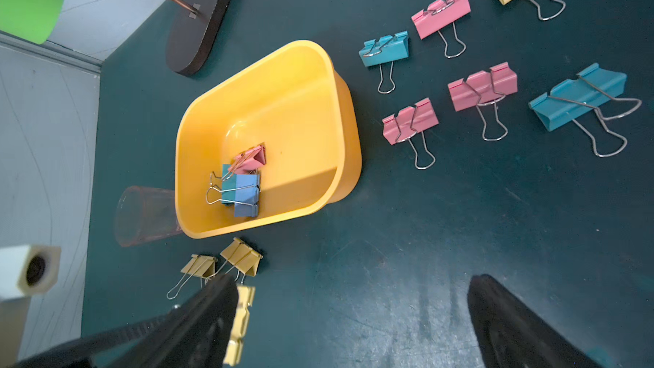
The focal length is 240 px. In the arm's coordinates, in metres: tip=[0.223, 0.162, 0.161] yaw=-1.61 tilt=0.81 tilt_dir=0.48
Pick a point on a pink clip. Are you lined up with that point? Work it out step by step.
Pink clip: pixel (445, 11)
Where the gripper would land if lowered vertically: (424, 243)
Error right in the image ≈ 0.036 m
Error up in the image ≈ 0.208 m
Image right, in the arm's axes = (cos(yaw), sin(yaw)) = (cos(-1.61), sin(-1.61)) = (-0.039, -0.999)
Image up, in the arm's axes = (-sin(yaw), cos(yaw)) = (0.999, -0.039)
Move = error right × image right + error up × image up = 0.036 × (-0.039, -0.999) + 0.208 × (0.999, -0.039) = (0.206, -0.044) m
Goal = tip + move = (0.223, 0.162) + (0.206, -0.044) = (0.429, 0.118) m
Distance to move = √(0.206² + (-0.044)²) = 0.211 m
Lined up (within 0.02 m)? 0.211 ≥ 0.02, so no
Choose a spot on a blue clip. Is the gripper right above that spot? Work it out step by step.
Blue clip: pixel (392, 53)
Where the gripper would land if lowered vertically: (424, 243)
Error right in the image ≈ -0.020 m
Error up in the image ≈ 0.181 m
Image right, in the arm's axes = (cos(yaw), sin(yaw)) = (cos(-1.61), sin(-1.61)) = (-0.039, -0.999)
Image up, in the arm's axes = (-sin(yaw), cos(yaw)) = (0.999, -0.039)
Move = error right × image right + error up × image up = -0.020 × (-0.039, -0.999) + 0.181 × (0.999, -0.039) = (0.182, 0.013) m
Goal = tip + move = (0.223, 0.162) + (0.182, 0.013) = (0.405, 0.175) m
Distance to move = √(0.182² + 0.013²) = 0.182 m
Lined up (within 0.02 m)? 0.182 ≥ 0.02, so no
